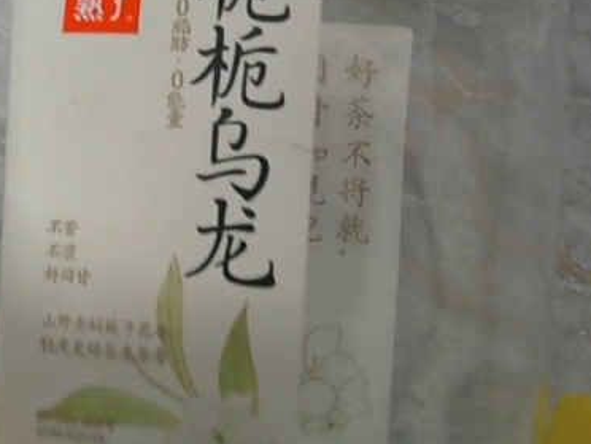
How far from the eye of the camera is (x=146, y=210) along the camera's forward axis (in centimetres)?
6.7

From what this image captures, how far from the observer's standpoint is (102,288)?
6.7 cm

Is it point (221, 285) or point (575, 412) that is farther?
point (575, 412)

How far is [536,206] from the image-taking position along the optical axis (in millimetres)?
123

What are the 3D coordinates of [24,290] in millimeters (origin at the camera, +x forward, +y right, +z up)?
(68, -31, -8)

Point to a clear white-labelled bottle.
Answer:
[202, 131]

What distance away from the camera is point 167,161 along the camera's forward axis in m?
0.07

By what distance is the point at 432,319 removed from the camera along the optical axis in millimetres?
121

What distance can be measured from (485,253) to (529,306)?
0.044ft

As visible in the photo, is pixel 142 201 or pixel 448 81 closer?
pixel 142 201

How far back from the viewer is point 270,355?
0.07 m

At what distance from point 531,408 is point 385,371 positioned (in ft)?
0.10

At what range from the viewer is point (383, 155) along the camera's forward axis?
0.388 feet

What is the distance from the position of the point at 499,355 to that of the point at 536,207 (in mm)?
29

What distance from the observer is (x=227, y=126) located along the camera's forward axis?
0.07 metres

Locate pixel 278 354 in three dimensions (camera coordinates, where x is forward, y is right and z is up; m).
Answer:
(0.068, -0.002, -0.014)

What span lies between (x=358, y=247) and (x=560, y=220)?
3.9 cm

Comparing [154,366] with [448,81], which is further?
[448,81]
